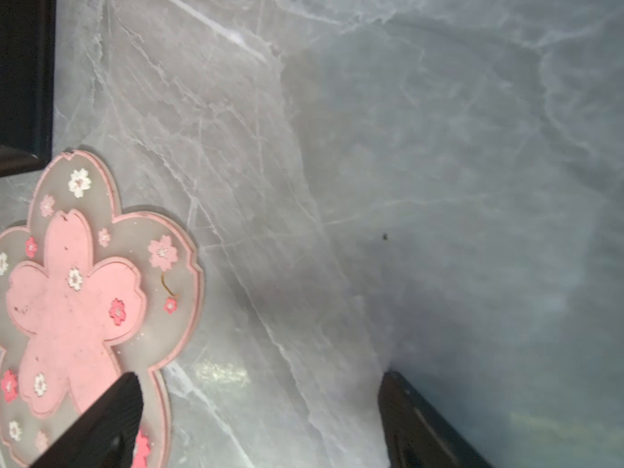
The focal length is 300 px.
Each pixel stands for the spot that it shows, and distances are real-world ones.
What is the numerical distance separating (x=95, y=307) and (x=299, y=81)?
135 mm

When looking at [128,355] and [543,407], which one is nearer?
[543,407]

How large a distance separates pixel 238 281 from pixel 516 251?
3.53 inches

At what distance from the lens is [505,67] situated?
3.93 inches

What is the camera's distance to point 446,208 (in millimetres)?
103

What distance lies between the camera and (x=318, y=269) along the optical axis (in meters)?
0.112

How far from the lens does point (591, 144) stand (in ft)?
0.314

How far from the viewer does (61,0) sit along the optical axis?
145 mm

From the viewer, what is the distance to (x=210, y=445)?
120 mm

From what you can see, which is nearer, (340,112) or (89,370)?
(340,112)

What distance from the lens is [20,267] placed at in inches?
5.82

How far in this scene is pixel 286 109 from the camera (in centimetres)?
11.5

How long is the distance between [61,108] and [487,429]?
0.224 meters

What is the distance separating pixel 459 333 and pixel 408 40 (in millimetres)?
89

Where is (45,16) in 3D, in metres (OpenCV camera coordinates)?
(-0.150, -0.115, 0.142)

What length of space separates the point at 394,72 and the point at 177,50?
0.095 m

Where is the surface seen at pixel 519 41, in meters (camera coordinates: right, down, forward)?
(0.060, -0.054, 0.099)

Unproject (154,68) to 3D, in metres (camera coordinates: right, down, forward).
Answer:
(-0.074, -0.074, 0.129)

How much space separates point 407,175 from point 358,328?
5.0 centimetres

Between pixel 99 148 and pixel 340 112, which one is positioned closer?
pixel 340 112

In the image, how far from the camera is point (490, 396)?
0.101 m
